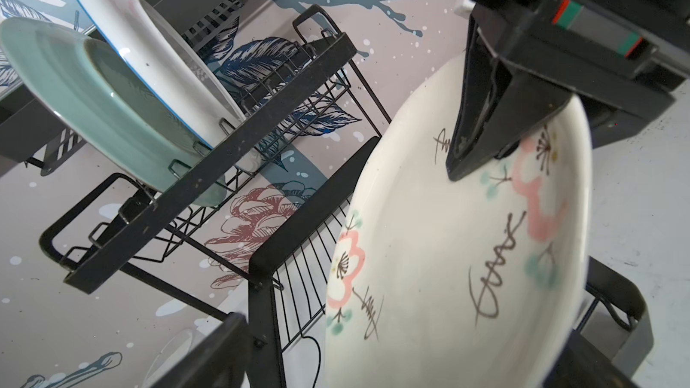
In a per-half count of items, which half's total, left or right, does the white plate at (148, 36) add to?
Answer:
left
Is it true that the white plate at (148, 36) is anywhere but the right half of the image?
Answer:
yes
